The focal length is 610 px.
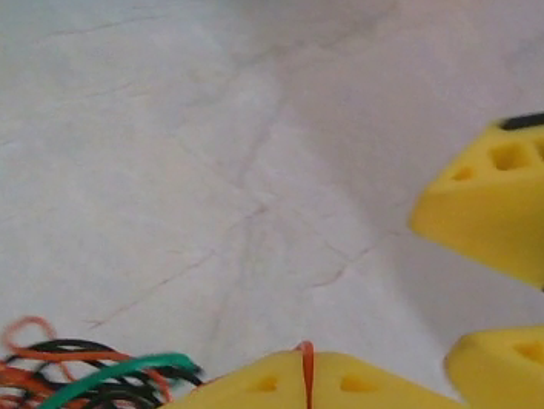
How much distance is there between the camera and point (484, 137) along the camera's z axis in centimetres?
16.6

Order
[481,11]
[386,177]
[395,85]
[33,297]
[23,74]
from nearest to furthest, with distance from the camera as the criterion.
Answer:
[33,297] < [23,74] < [386,177] < [395,85] < [481,11]

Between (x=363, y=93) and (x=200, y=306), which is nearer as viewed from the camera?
(x=200, y=306)

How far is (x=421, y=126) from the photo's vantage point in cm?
38.5

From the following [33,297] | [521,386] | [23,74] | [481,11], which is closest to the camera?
[521,386]

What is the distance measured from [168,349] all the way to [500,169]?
0.157m

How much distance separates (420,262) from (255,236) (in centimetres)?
11.0

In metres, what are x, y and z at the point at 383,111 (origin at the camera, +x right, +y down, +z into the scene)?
(0.070, -0.058, 0.370)

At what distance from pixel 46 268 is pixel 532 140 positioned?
0.183 meters

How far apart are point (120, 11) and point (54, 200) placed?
10.0cm

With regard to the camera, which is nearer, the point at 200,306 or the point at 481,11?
the point at 200,306

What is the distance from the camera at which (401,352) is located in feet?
1.064

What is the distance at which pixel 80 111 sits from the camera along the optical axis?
265 mm

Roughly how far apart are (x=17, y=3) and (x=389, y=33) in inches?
9.16

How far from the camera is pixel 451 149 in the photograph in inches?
15.52

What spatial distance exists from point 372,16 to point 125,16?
0.569 feet

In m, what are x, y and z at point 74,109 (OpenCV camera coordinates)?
(-0.085, -0.041, 0.264)

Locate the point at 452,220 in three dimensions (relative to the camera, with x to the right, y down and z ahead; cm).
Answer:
(5.0, 0.4, 16.5)

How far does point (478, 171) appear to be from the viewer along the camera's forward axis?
6.25 inches

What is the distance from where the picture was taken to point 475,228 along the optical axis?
16.7 cm

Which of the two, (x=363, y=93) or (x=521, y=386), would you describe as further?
(x=363, y=93)

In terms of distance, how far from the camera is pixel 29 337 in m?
0.232

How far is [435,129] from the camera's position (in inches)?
15.46
